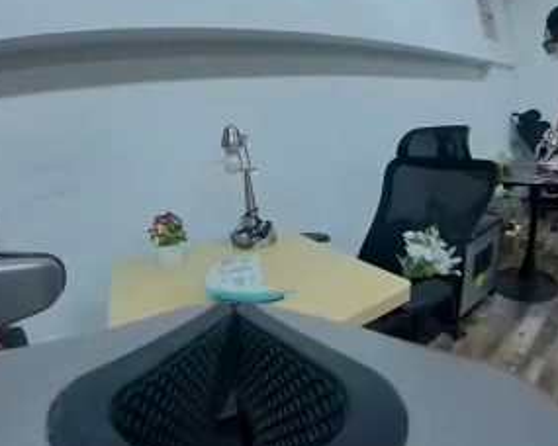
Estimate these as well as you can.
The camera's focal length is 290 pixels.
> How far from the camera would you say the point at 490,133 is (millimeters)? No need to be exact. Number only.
2511
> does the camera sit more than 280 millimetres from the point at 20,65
Yes
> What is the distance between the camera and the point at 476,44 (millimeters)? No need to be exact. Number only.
1976
